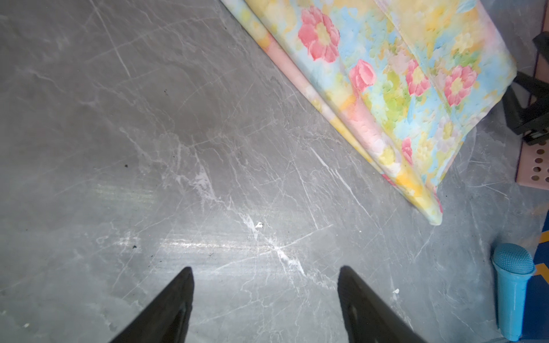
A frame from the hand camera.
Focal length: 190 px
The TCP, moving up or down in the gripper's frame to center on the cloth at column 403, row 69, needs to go 83 mm up.
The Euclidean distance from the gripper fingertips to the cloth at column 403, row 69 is 259 mm.
